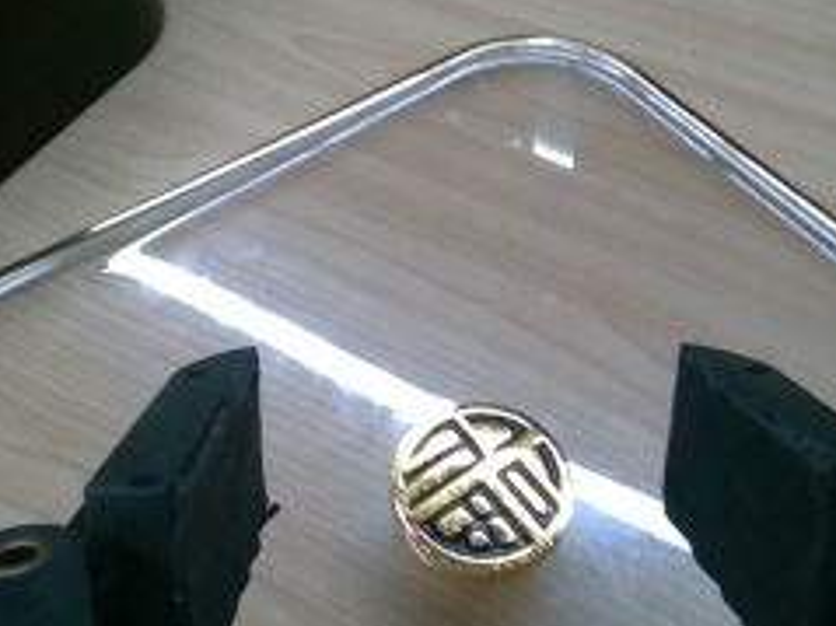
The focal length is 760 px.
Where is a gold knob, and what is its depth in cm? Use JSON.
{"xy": [484, 491], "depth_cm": 15.5}
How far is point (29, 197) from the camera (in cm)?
22.1
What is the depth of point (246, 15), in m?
0.265
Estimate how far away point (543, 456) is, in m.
0.158
